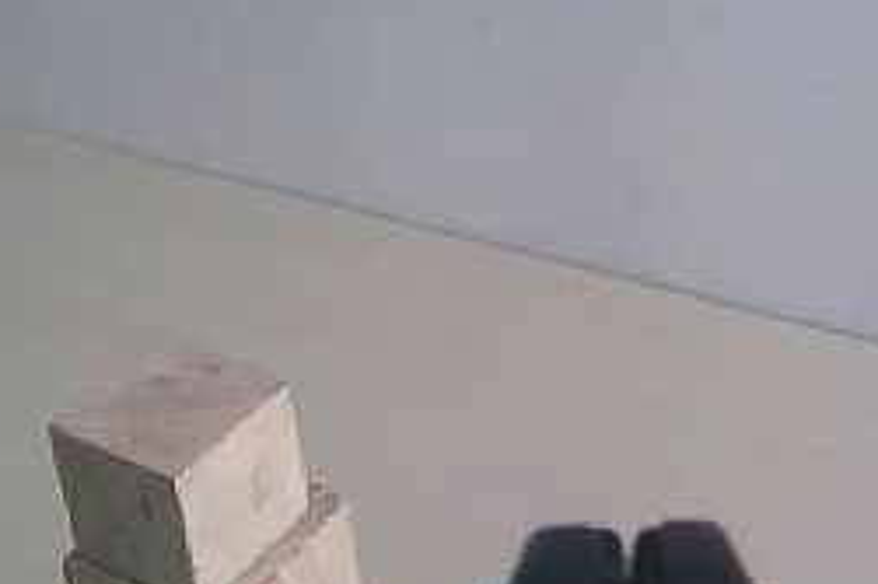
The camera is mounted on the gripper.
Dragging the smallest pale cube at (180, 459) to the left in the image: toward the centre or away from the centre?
away from the centre
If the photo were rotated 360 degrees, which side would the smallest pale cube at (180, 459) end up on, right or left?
left
